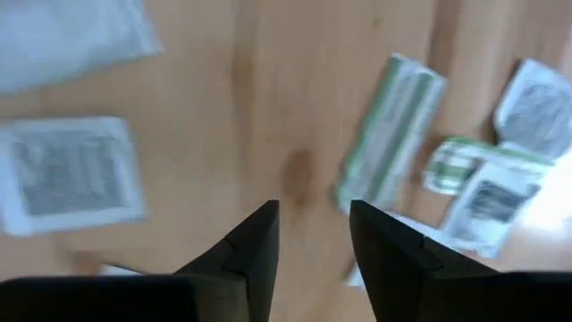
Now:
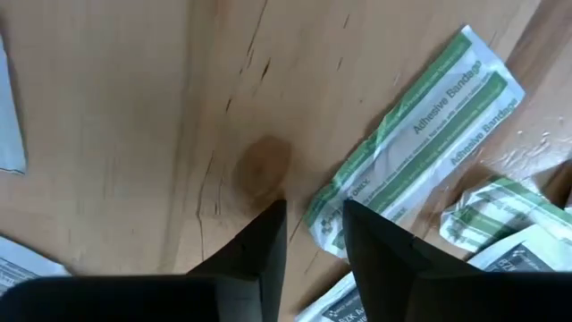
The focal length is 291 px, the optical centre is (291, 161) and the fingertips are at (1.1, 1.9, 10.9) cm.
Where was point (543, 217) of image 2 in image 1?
[490, 156]
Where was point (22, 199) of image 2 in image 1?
[142, 238]
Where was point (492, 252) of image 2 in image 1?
[468, 191]
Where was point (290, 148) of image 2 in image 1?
[311, 154]
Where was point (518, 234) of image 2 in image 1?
[480, 173]
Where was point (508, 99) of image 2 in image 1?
[438, 86]
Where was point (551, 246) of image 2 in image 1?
[504, 174]
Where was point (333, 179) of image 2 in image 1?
[344, 167]
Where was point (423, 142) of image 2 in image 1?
[394, 128]
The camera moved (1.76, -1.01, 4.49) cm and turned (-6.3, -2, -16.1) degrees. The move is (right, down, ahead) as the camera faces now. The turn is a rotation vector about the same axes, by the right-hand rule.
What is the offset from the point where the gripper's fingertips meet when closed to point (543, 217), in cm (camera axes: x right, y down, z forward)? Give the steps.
In image 1: (490, 156)
Lens distortion: small
Corrected for the turn = (490, 156) rotated by (6.3, 2, 16.1) degrees = (502, 182)
Parallax in x = 502 − 543 = -41 px
Pixels from centre = 502 − 291 = 211 px
Depth = (focal length × move right − pixels from centre × move ahead) ÷ parallax = (291 × 1.76 − 211 × 4.49) ÷ (-41) = (512.16 − 947.39) ÷ (-41) = -435.23 ÷ (-41) = 10.6 cm
Right of the camera = (x − centre x) × depth ÷ focal length = (543 − 291) × 10.6 ÷ 291 = 9.2 cm
Down from the camera = (y − centre y) × depth ÷ focal length = (217 − 161) × 10.6 ÷ 291 = 2.0 cm
Offset = (right, down, depth) − fingertips = (9.2, 2.0, 10.6) − (1.1, 1.9, 10.9) = (8.1, 0.1, -0.3) cm
Would closing now pinch that exact spot? no
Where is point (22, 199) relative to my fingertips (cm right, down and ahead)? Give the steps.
In image 1: (142, 238)
Lens distortion: small
Corrected for the turn = (142, 238) rotated by (6.3, 2, 16.1) degrees = (146, 163)
Parallax in x = 146 − 22 = 124 px
Pixels from centre = 146 − 291 = -145 px
Depth = (focal length × move right − pixels from centre × move ahead) ÷ parallax = (291 × 1.76 − (-145) × 4.49) ÷ 124 = (512.16 − (-651.05)) ÷ 124 = 1163.21 ÷ 124 = 9.4 cm
Right of the camera ≈ -8.8 cm
Down from the camera ≈ 1.2 cm
Offset = (right, down, depth) − fingertips = (-8.8, 1.2, 9.4) − (1.1, 1.9, 10.9) = (-9.9, -0.7, -1.5) cm
Would closing now pinch that exact spot? no
